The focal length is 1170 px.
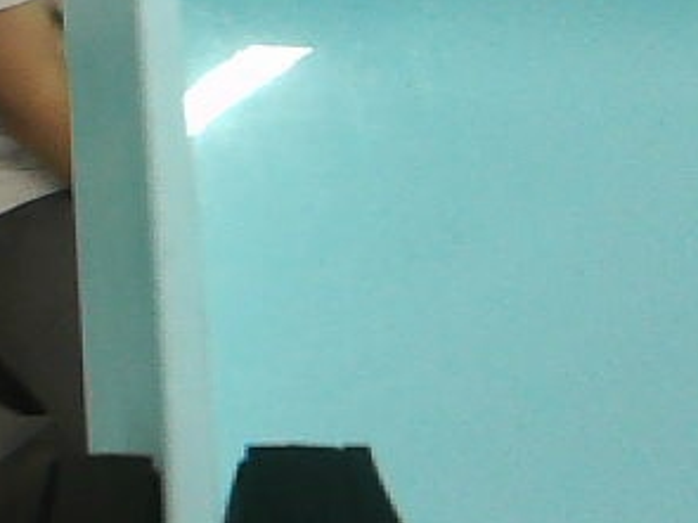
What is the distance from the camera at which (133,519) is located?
103mm

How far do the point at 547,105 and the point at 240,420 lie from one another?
3.52 inches

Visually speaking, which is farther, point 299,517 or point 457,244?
point 457,244

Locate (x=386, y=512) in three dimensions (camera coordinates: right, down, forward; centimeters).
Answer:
(0.3, 2.1, 10.4)

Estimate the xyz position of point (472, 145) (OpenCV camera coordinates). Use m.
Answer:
(0.024, -0.023, 0.239)

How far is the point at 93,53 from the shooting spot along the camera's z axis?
0.587 feet

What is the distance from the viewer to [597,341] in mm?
235

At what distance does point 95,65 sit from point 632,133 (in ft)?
0.394

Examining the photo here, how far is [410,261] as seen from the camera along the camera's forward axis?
0.231 meters

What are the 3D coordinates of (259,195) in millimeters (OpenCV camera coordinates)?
(-18, -13, 230)

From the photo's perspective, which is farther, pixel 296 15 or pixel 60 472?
pixel 296 15

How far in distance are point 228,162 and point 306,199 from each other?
0.057ft

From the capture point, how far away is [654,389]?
236 millimetres

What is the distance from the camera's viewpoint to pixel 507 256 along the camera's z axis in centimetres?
23.5

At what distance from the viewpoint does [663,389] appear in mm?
236

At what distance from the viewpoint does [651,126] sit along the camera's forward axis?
249 millimetres

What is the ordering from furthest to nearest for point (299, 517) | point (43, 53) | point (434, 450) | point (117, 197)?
point (43, 53)
point (434, 450)
point (117, 197)
point (299, 517)

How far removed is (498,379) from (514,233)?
0.096 ft

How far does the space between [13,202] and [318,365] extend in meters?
0.835

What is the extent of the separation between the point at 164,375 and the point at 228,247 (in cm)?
11.7

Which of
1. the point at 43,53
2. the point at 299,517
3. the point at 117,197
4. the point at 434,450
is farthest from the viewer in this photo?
the point at 43,53

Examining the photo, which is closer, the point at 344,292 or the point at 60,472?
the point at 60,472

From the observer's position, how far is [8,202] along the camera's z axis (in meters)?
1.000
